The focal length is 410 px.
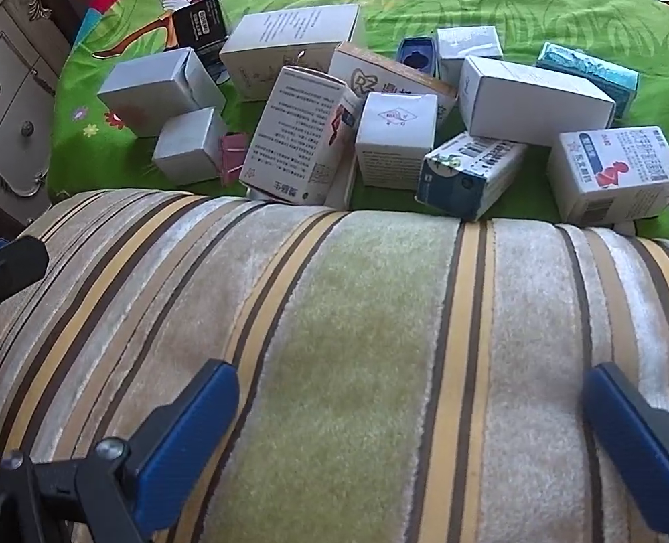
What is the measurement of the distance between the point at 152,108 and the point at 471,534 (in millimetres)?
326

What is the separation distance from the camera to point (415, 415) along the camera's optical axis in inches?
4.07

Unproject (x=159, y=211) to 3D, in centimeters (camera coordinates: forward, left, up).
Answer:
(20.3, 9.4, 3.0)

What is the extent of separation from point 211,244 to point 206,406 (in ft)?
0.284

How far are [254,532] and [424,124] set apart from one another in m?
0.196

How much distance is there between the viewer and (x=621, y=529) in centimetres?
6.8

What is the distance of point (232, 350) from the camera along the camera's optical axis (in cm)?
12.9

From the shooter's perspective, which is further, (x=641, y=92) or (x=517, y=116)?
(x=641, y=92)

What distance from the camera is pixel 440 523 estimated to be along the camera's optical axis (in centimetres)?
8.2

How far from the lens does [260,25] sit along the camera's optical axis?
26.1 centimetres

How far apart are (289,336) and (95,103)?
354mm

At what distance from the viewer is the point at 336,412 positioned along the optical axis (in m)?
0.108

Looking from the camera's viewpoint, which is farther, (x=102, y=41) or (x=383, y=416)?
(x=102, y=41)

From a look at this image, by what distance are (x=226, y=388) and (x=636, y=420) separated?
0.104 meters

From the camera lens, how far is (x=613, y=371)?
8.9 centimetres

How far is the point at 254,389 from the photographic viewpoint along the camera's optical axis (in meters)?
0.117

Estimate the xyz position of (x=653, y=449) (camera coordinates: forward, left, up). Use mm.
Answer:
(62, -65, -40)

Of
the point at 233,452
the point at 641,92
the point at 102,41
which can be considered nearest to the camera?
the point at 233,452

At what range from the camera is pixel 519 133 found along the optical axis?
198 millimetres

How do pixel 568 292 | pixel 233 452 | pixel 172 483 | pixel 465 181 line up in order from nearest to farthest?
pixel 172 483, pixel 233 452, pixel 568 292, pixel 465 181

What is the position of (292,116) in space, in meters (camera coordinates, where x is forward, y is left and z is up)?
(0.203, 0.023, 0.079)

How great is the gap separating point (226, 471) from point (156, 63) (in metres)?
0.279

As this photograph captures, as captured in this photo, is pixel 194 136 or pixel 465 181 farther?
pixel 194 136
